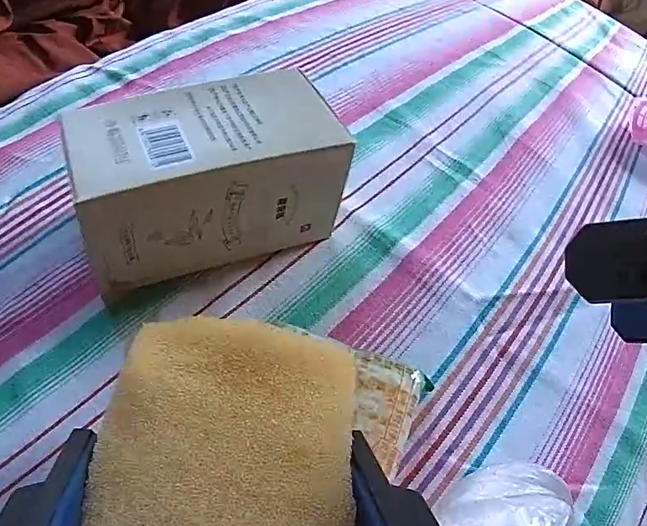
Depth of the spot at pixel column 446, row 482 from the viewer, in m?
~0.157 meters
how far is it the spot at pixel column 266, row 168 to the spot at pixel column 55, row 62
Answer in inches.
~11.0 inches
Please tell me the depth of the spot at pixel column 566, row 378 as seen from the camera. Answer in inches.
~7.5 inches
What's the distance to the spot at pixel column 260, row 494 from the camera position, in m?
~0.090 meters
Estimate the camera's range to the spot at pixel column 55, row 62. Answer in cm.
~33.8 centimeters
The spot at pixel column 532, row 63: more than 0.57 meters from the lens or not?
no
